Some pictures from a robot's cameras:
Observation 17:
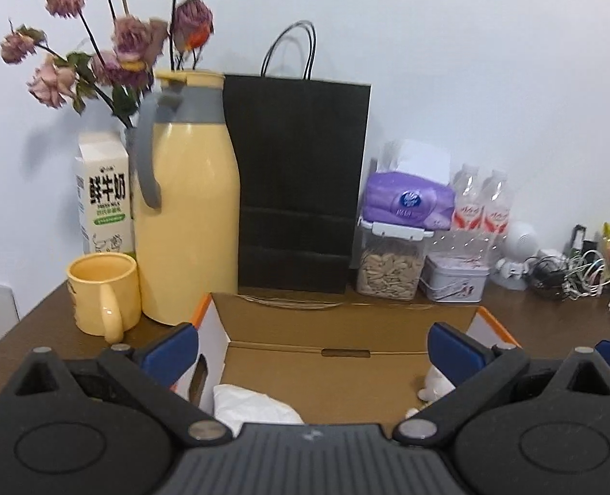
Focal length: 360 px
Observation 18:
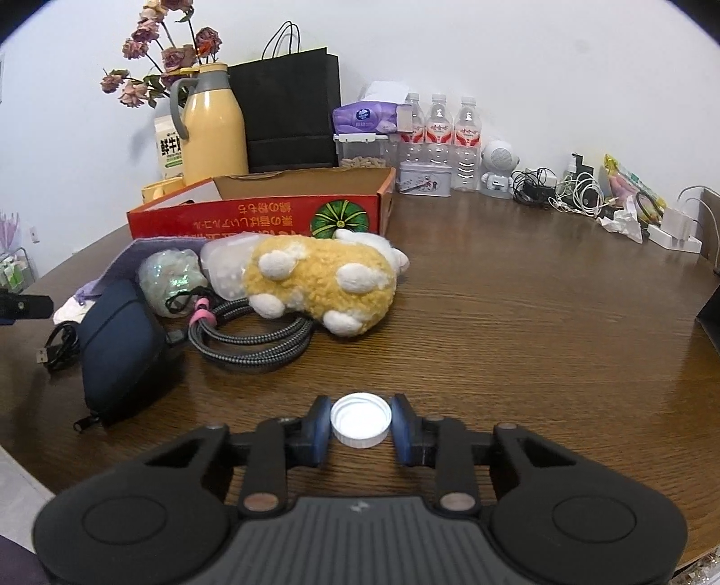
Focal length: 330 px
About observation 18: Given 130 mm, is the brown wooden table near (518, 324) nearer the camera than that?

No

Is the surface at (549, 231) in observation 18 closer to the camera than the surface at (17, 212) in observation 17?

Yes

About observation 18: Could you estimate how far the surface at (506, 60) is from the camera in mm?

536 mm

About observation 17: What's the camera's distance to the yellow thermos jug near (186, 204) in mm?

391 mm

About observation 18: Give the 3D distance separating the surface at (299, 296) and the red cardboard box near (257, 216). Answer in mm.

163 mm

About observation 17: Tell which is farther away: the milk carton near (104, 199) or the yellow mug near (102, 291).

The milk carton

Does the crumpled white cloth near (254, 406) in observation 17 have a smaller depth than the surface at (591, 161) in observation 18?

Yes

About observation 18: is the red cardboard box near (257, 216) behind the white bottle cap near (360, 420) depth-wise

Yes

